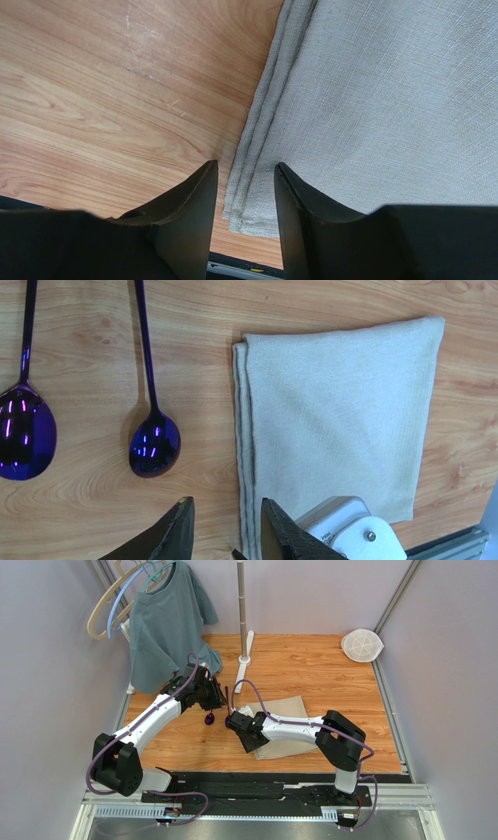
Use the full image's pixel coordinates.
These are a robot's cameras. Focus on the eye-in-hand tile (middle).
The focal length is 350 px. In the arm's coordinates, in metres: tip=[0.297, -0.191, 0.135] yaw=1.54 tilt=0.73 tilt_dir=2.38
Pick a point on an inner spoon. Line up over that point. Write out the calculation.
Inner spoon: at (154, 442)
Spot straight below the gripper: (145, 439)
Gap right in the image ≈ 0.006 m
Gap up in the image ≈ -0.003 m
Image right, in the arm's axes = (cos(yaw), sin(yaw)) = (cos(1.54), sin(1.54)) = (0.031, 1.000)
Image up, in the arm's axes = (-sin(yaw), cos(yaw)) = (-1.000, 0.031)
Move = gap right · image right + gap up · image up = 0.006 · (0.031, 1.000) + (-0.003) · (-1.000, 0.031) = (0.003, 0.006) m
Goal = tip + move = (0.297, -0.191) + (0.003, 0.006) = (0.300, -0.185) m
Length of the move = √(0.003² + 0.006²) = 0.007 m
Lined up before moving (within 0.02 m)? 0.007 < 0.02, so yes
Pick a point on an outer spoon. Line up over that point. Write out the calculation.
Outer spoon: at (19, 429)
Spot straight below the gripper: (145, 439)
Gap right in the image ≈ -0.073 m
Gap up in the image ≈ 0.018 m
Image right, in the arm's axes = (cos(yaw), sin(yaw)) = (cos(1.54), sin(1.54)) = (0.031, 1.000)
Image up, in the arm's axes = (-sin(yaw), cos(yaw)) = (-1.000, 0.031)
Move = gap right · image right + gap up · image up = -0.073 · (0.031, 1.000) + 0.018 · (-1.000, 0.031) = (-0.020, -0.072) m
Goal = tip + move = (0.297, -0.191) + (-0.020, -0.072) = (0.277, -0.263) m
Length of the move = √((-0.020)² + (-0.072)²) = 0.075 m
Lined up before moving (within 0.02 m)? 0.075 ≥ 0.02, so no
